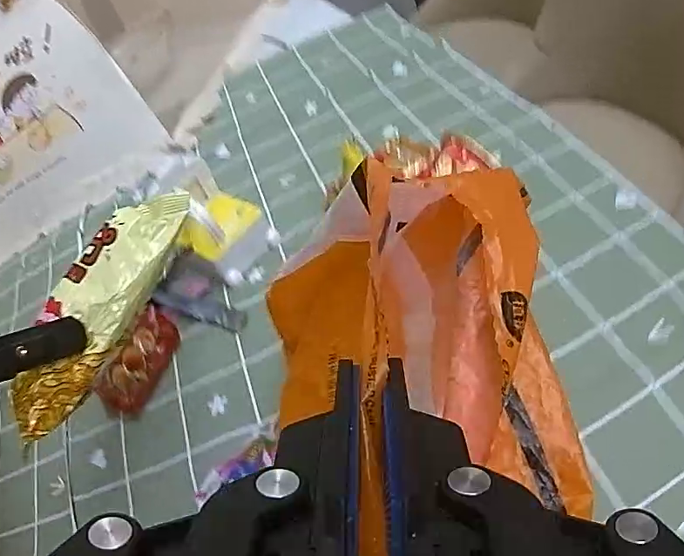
Q: Is pixel (5, 465) nearer to the camera than pixel (450, 548), or the other way round?
A: pixel (450, 548)
Q: Depth to pixel (180, 455), please.
A: 31.2 cm
Q: Judging from the image, how far is pixel (5, 465) from pixel (180, 455)?
A: 17.6 cm
Q: Compared with pixel (246, 102), is pixel (267, 243) closer to the camera? Write 1 for yes and 0 for no.
A: 1
Q: What's the distance from my viewpoint to pixel (625, 38)?
A: 76.7 cm
Q: Would pixel (236, 427) be more than 13 cm from the camera in this shot? Write 1 for yes and 0 for no.
A: 1
Q: Pixel (450, 548) is how far from pixel (246, 102)?
A: 58.7 cm
